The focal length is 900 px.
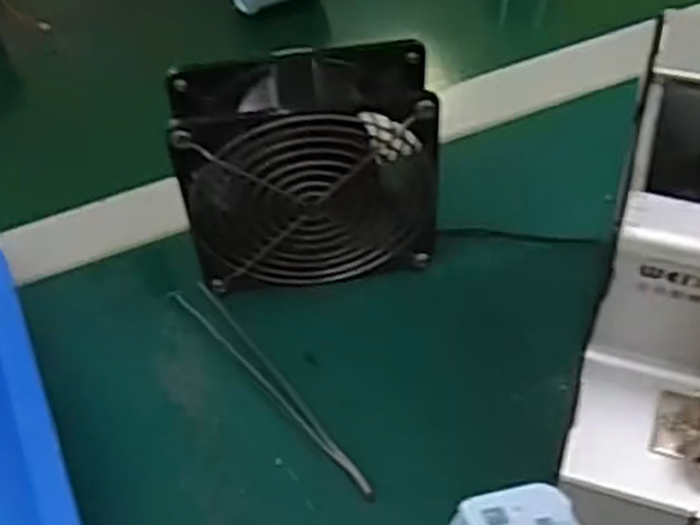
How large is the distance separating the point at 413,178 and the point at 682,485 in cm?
18.0

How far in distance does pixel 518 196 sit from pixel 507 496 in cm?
28.7

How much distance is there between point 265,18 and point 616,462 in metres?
0.42

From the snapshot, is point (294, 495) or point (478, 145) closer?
point (294, 495)

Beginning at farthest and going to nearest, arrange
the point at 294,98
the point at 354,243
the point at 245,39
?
1. the point at 245,39
2. the point at 354,243
3. the point at 294,98

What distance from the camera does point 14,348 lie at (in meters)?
0.41

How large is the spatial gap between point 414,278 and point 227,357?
0.10 meters

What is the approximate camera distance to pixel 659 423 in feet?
1.06

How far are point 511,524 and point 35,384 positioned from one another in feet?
0.81

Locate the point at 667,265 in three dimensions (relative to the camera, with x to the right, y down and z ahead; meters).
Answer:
(0.104, 0.001, 0.295)

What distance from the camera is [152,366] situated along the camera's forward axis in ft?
1.40

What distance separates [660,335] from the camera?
0.34 meters

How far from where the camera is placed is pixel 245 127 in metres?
0.38

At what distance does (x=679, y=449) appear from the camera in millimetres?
317

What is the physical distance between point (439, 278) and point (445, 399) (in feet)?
0.22

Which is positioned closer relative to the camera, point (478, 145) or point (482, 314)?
point (482, 314)

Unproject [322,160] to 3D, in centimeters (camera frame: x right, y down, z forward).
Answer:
(-1.2, -4.6, 40.3)

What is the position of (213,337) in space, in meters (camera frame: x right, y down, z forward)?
(-0.068, 0.038, 0.449)

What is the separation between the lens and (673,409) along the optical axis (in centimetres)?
32.5

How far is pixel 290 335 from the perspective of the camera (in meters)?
0.45

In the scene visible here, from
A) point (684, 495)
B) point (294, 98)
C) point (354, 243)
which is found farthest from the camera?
point (354, 243)

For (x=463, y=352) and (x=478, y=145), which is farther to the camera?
(x=478, y=145)

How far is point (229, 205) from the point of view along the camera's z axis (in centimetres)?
41.5
